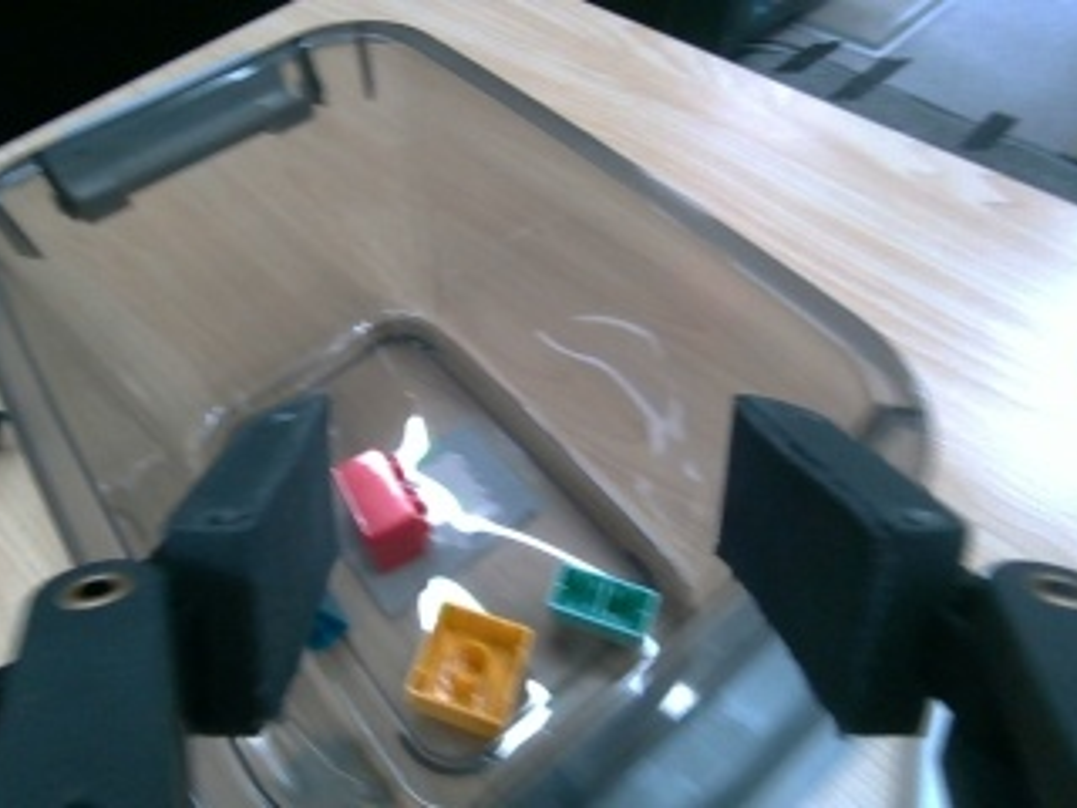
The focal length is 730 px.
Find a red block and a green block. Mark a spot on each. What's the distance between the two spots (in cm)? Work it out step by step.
Red block: at (381, 506), depth ≈ 25.0 cm
Green block: at (604, 600), depth ≈ 24.1 cm
Gap across the image ≈ 8.0 cm
Depth gap = 25.0 - 24.1 = 0.9 cm
Distance = sqrt(gap across the image^2 + depth gap^2) = sqrt(8.0^2 + 0.9^2) = 8.1 cm
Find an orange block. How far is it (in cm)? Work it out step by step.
Position in the image: (476, 668)
Opposite edges: (450, 729), (489, 614)
Apparent size = sqrt((489 - 450)^2 + (729 - 614)^2) = 121 px
Actual size ≈ 3.7 cm
Depth = focal length * actual size / apparent size = 730 * 3.7 / 121 = 22.3 cm
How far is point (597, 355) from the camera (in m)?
0.27
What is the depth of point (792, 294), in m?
0.17
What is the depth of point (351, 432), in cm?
31.1
